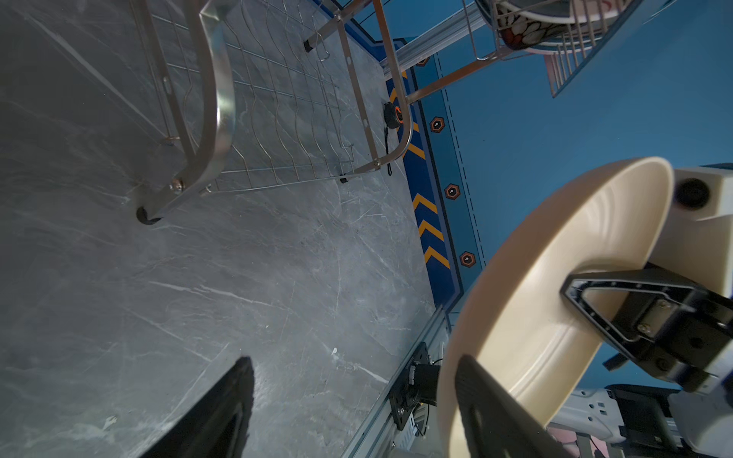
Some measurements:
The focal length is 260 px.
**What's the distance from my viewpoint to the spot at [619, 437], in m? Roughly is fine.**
It's about 0.38 metres away.

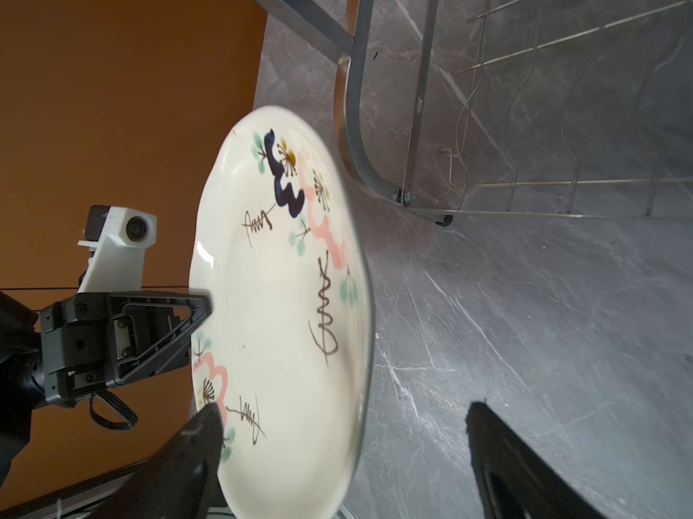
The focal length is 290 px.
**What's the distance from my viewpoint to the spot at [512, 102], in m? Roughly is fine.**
It's about 0.25 metres away.

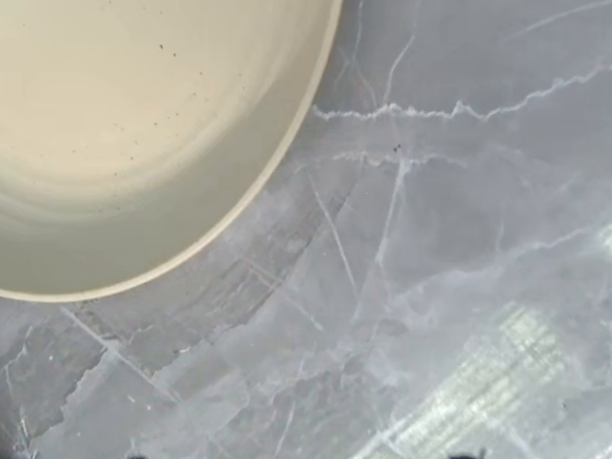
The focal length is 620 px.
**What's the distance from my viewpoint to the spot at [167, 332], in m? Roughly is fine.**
It's about 0.21 metres away.

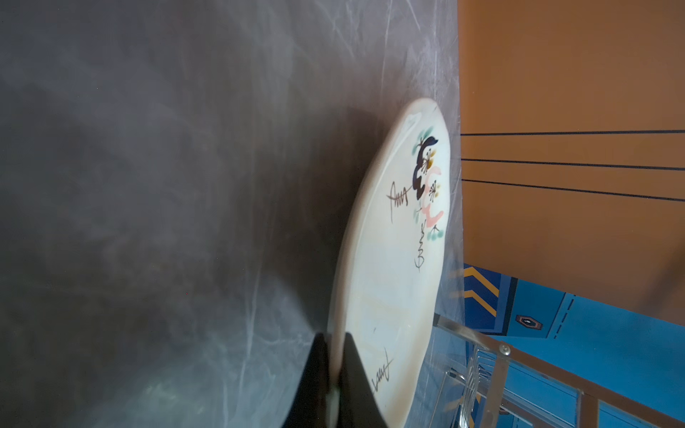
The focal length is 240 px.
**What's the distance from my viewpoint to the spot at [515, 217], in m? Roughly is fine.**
It's about 0.37 metres away.

